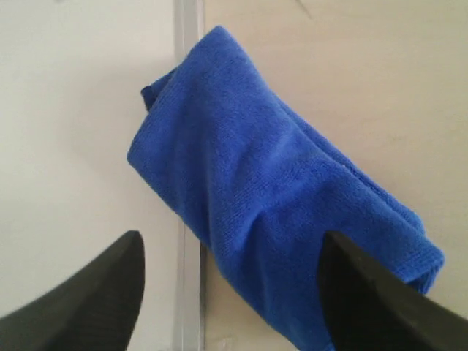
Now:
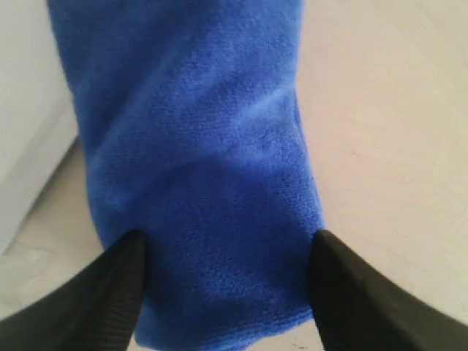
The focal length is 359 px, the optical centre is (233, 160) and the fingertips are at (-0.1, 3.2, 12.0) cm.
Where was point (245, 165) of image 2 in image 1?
[295, 195]
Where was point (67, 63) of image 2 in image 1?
[166, 198]
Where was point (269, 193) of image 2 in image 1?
[323, 203]
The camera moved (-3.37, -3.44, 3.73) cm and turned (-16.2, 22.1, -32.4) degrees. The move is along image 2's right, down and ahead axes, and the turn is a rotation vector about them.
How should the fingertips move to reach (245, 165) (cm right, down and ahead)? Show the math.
Same point in image 1: (295, 195)
Lens distortion: small
Without the rotation = (295, 195) rotated by (16.2, -22.1, 32.4) degrees = (161, 86)
Disparity in x = 161 - 245 = -84 px
Pixels from centre = 161 - 233 = -72 px
Depth = (focal length * move right - pixels from centre * move ahead) / disparity = (359 * (-3.37) - (-72) * 3.73) / (-84) = (-1209.83 - (-268.56)) / (-84) = -941.27 / (-84) = 11.2 cm
Right of the camera = (x - centre x) * depth / focal length = (245 - 233) * 11.2 / 359 = 0.4 cm
Down from the camera = (y - centre y) * depth / focal length = (165 - 160) * 11.2 / 359 = 0.2 cm
From the fingertips = (right, down, depth) - fingertips = (0.4, 0.2, 11.2) - (-0.1, 3.2, 12.0) = (0.5, -3.0, -0.8) cm
Between the fingers? no
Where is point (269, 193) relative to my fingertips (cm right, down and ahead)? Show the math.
Same point in image 1: (323, 203)
Lens distortion: small
Without the rotation = (323, 203) rotated by (16.2, -22.1, 32.4) degrees = (181, 107)
Disparity in x = 181 - 269 = -88 px
Pixels from centre = 181 - 233 = -52 px
Depth = (focal length * move right - pixels from centre * move ahead) / disparity = (359 * (-3.37) - (-52) * 3.73) / (-88) = (-1209.83 - (-193.96)) / (-88) = -1015.87 / (-88) = 11.5 cm
Right of the camera = (x - centre x) * depth / focal length = (269 - 233) * 11.5 / 359 = 1.2 cm
Down from the camera = (y - centre y) * depth / focal length = (193 - 160) * 11.5 / 359 = 1.1 cm
From the fingertips = (right, down, depth) - fingertips = (1.2, 1.1, 11.5) - (-0.1, 3.2, 12.0) = (1.3, -2.1, -0.5) cm
Between the fingers? no
